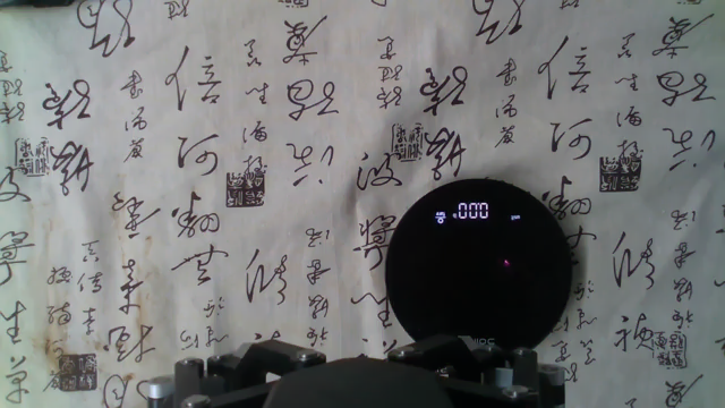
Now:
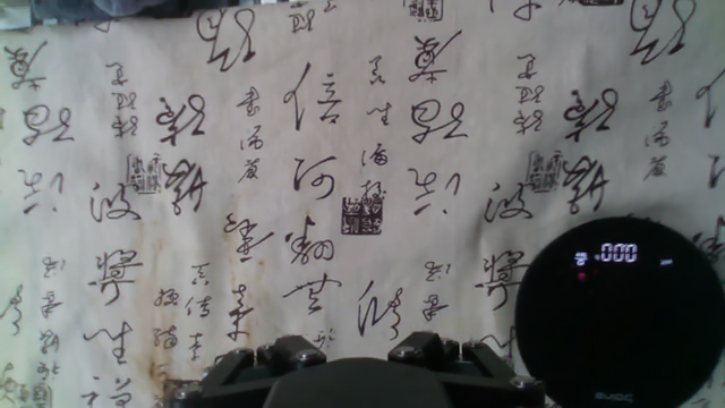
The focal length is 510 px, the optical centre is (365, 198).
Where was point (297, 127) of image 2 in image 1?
[179, 108]
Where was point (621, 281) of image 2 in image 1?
[476, 236]
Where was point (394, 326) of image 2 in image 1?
[281, 291]
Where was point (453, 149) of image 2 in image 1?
[326, 124]
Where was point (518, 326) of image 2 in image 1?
[388, 282]
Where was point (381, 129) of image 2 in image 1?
[259, 108]
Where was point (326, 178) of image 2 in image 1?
[210, 155]
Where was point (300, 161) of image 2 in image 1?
[184, 140]
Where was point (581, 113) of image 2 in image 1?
[435, 89]
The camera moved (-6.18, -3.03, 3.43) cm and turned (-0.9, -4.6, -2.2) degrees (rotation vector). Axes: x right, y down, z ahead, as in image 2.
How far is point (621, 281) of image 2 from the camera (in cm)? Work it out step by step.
Match in image 1: (476, 236)
Lens distortion: small
Corrected for the turn = (476, 236) rotated by (0.9, 4.6, 2.2) degrees = (518, 234)
Disparity in x = 518 - 621 = -103 px
Pixels from centre = 518 - 365 = 153 px
Depth = (focal length * move right - pixels from centre * move ahead) / disparity = (510 * (-6.18) - 153 * 3.43) / (-103) = (-3151.8 - 524.79) / (-103) = -3676.59 / (-103) = 35.7 cm
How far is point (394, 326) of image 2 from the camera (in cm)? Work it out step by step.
Match in image 1: (281, 291)
Lens distortion: small
Corrected for the turn = (281, 291) rotated by (0.9, 4.6, 2.2) degrees = (319, 279)
Disparity in x = 319 - 394 = -75 px
Pixels from centre = 319 - 365 = -46 px
Depth = (focal length * move right - pixels from centre * move ahead) / disparity = (510 * (-6.18) - (-46) * 3.43) / (-75) = (-3151.8 - (-157.78)) / (-75) = -2994.02 / (-75) = 39.9 cm
